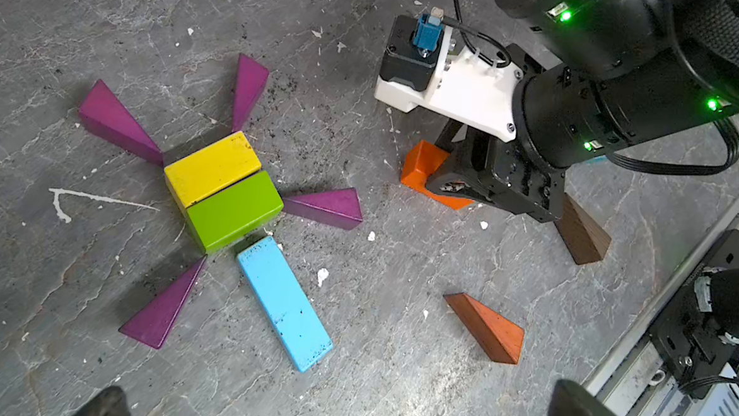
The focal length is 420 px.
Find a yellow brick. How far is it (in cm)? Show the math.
Position in the image: (224, 162)
Endpoints: (170, 190), (252, 148)
Size in the image = √((252 - 170)² + (190 - 148)²) = 92 px
Physical size ≈ 6.0 cm
Distance = focal length × physical size / size in the image = 420 × 6.0 / 92 = 27.4 cm
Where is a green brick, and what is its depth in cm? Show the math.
Position in the image: (241, 207)
Endpoints: (193, 234), (276, 191)
Size in the image = √((276 - 193)² + (234 - 191)²) = 93 px
Physical size ≈ 6.1 cm
Distance = focal length × physical size / size in the image = 420 × 6.1 / 93 = 27.5 cm
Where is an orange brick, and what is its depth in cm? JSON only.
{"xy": [426, 156], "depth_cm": 35.4}
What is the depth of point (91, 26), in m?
0.323
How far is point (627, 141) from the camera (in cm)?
22.8
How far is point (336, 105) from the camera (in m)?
0.371
